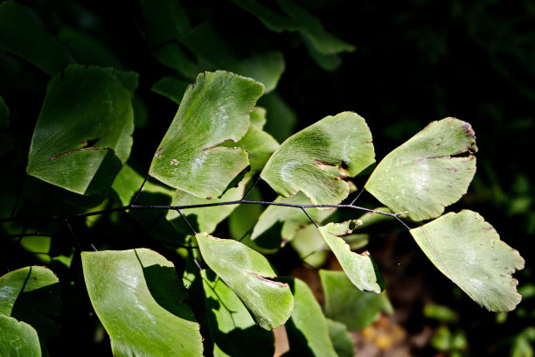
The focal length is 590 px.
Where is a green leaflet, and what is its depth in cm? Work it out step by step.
Location: (83, 129)
Opposite edges: (61, 186), (106, 69)
Apparent size = √((106 - 61)² + (186 - 69)²) = 125 px
Physical size ≈ 2.9 cm
Depth = focal length · physical size / apparent size = 590 · 2.9 / 125 = 13.7 cm
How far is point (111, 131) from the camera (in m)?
0.140
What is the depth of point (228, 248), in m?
0.127
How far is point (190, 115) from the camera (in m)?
0.130
